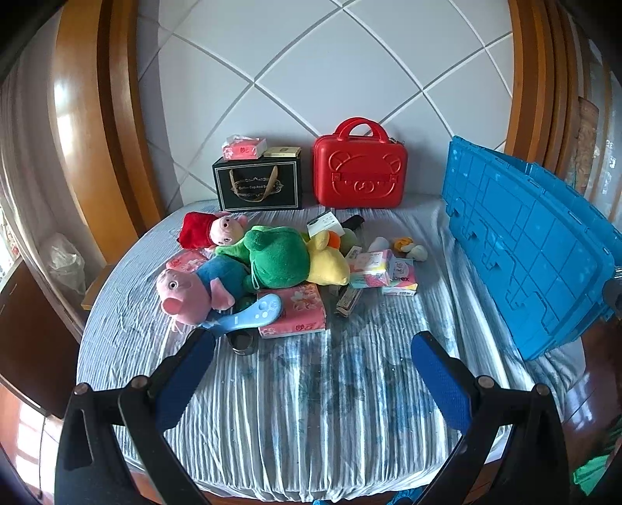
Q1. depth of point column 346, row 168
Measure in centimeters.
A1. 66.7 cm

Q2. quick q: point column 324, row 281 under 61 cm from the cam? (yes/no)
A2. yes

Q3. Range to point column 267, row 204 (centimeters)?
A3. 75.8 cm

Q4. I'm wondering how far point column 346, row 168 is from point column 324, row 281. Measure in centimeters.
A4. 40.0 cm

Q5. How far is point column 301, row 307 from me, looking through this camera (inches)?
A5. 16.2 in

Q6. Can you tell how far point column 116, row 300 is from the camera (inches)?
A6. 18.4 in

